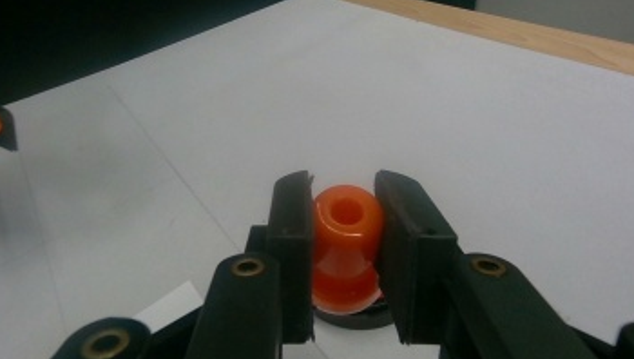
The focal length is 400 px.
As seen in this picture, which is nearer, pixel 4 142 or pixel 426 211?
pixel 426 211

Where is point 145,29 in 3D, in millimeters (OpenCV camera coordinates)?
(-225, -196, 512)

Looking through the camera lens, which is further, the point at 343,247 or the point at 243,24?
the point at 243,24

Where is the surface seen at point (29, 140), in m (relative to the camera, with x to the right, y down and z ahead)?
(-0.252, -0.034, 0.339)

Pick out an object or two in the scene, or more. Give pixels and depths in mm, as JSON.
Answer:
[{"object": "glossy orange plastic knob", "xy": [345, 238], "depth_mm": 89}]

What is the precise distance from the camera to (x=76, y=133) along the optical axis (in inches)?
13.29

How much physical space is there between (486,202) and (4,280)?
0.279 m

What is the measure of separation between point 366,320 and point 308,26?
1.207 ft

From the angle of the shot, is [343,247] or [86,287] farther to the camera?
[86,287]

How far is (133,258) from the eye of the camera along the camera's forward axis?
0.729ft

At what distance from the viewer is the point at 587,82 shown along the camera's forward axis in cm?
29.7

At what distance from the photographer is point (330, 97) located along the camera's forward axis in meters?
0.328

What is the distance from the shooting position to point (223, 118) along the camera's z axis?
0.325m

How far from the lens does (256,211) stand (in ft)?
0.783

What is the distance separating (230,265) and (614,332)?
0.554 ft

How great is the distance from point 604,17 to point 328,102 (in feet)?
4.888

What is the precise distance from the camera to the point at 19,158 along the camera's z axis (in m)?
0.319

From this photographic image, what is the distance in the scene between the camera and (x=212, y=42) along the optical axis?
44.9 cm
